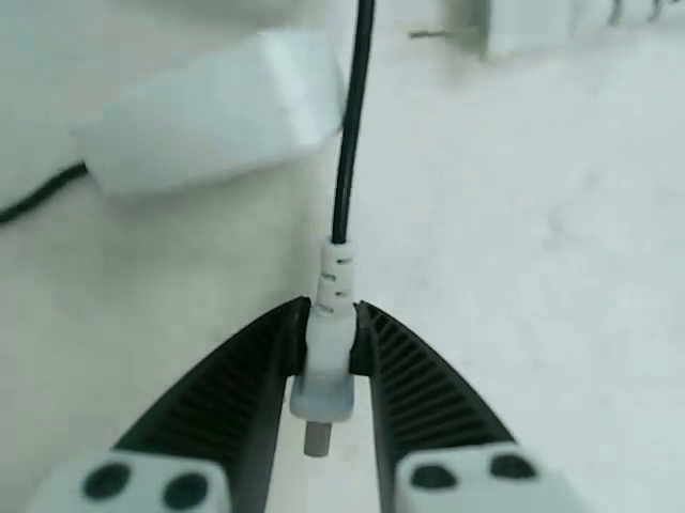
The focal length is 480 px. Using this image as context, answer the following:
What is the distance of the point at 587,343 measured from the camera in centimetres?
14.1

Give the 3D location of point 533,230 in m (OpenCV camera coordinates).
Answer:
(0.052, -0.005, 0.128)

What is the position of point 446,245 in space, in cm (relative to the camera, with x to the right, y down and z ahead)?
(3.0, -0.1, 13.1)

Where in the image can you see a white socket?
(202, 119)

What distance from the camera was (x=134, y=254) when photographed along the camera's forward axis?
0.137 metres

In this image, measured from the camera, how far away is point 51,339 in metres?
0.151

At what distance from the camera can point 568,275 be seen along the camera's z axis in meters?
0.133

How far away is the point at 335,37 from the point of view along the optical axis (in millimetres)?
113

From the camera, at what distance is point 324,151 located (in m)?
0.123

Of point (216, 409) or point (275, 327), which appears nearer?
point (216, 409)

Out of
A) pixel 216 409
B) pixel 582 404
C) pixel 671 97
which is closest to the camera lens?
pixel 216 409

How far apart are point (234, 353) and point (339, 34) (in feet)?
0.251

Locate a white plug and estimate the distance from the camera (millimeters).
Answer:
(324, 358), 120 millimeters

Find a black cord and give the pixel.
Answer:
(347, 140)

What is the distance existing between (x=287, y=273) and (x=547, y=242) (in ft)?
0.232

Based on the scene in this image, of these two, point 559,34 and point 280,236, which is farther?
point 280,236

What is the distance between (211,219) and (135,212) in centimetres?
2.1

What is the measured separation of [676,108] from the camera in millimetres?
113

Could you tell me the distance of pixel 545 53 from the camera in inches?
4.36

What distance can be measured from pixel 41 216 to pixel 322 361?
8.7 centimetres
